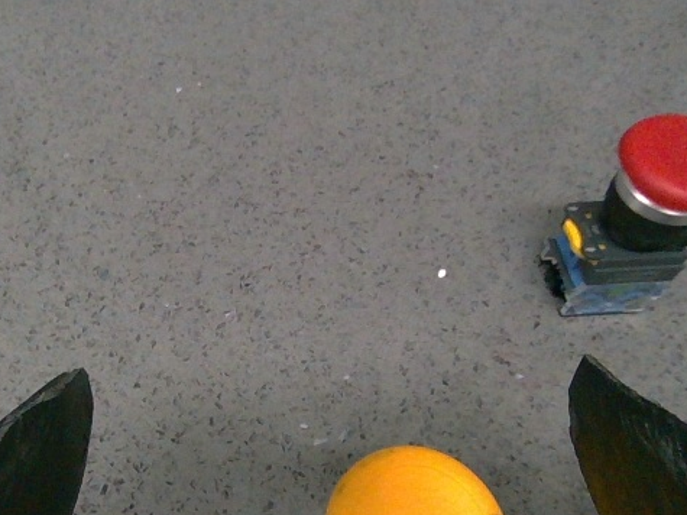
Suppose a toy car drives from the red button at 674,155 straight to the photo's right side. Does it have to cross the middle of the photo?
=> no
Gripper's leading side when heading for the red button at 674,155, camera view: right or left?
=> right
